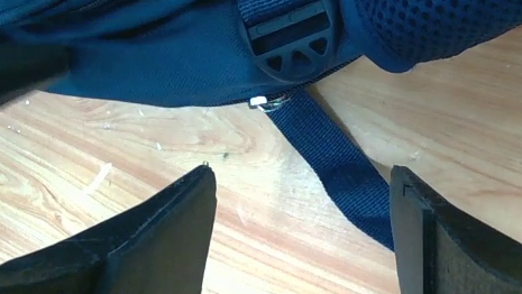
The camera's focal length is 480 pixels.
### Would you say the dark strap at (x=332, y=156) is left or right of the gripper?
Right

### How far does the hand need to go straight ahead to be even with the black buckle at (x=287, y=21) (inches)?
1.4 in

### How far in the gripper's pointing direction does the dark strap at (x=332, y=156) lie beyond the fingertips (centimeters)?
4.5 cm

